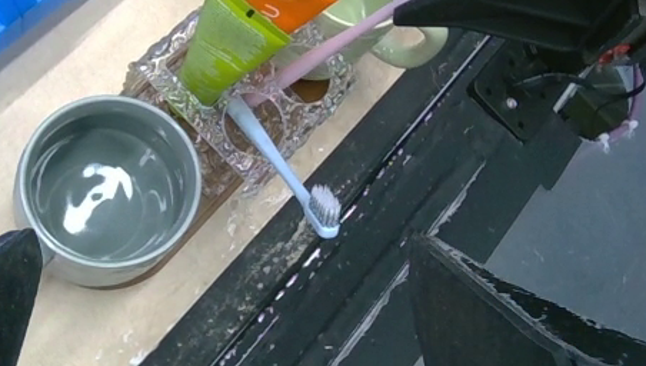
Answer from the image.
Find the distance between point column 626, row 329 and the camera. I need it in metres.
0.558 m
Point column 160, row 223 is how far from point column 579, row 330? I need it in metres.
0.310 m
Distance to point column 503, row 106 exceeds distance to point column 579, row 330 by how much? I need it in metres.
0.456 m
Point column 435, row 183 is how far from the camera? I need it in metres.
0.512 m
